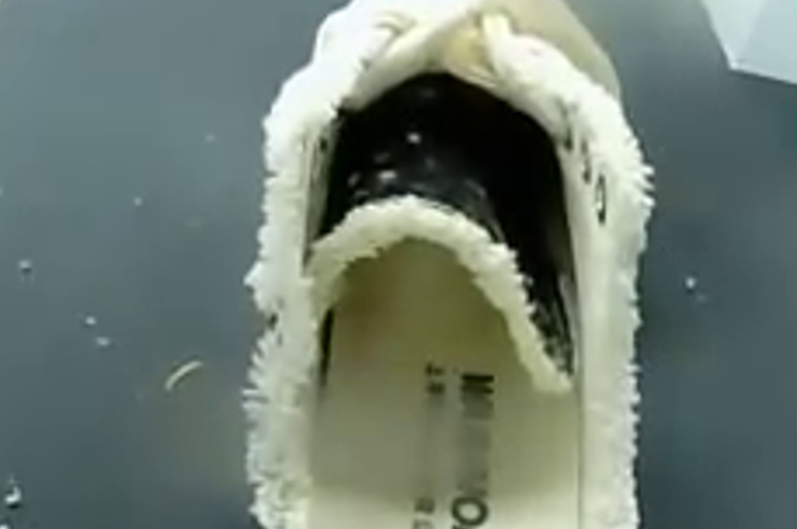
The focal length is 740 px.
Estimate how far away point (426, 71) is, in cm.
19.3
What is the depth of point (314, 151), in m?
0.128
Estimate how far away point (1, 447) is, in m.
0.186
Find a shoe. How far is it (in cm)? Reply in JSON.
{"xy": [443, 408], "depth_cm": 18.3}
